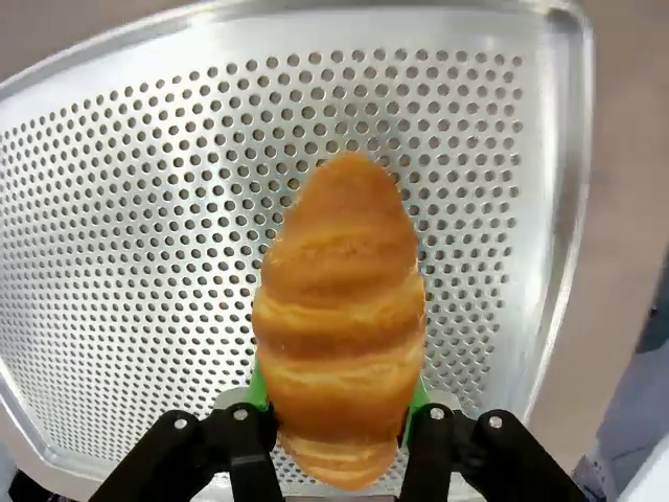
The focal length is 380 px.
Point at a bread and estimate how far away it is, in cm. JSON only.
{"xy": [340, 300], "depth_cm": 10.0}
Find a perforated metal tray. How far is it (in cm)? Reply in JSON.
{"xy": [161, 143], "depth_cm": 14.5}
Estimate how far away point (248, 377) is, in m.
0.195
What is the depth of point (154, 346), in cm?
18.9
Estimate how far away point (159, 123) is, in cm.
14.1
